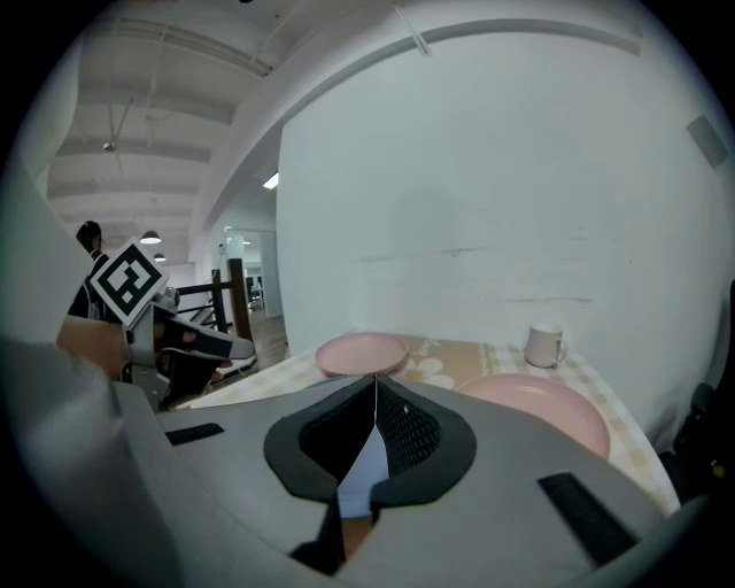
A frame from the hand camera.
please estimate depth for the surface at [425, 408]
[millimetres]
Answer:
about 70 millimetres
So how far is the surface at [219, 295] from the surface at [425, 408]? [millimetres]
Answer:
about 2837 millimetres
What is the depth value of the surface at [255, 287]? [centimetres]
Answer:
about 434.9 centimetres
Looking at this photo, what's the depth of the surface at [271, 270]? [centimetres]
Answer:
about 426.7 centimetres
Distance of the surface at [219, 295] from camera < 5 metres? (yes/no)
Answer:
yes
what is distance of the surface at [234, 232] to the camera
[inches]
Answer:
about 138.8 inches
